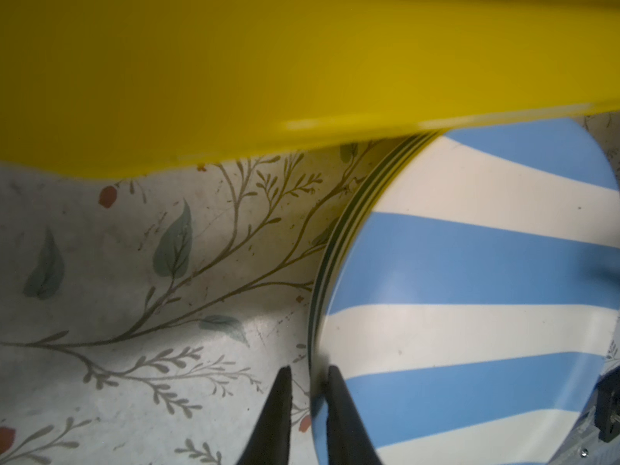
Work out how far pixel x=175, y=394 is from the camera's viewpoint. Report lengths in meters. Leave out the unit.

0.12

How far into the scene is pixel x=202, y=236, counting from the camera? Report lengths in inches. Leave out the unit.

5

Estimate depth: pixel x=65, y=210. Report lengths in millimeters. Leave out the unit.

97

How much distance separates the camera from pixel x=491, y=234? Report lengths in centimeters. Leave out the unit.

12

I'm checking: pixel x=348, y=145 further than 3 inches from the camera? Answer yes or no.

Yes

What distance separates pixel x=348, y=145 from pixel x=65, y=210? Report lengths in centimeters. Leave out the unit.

12

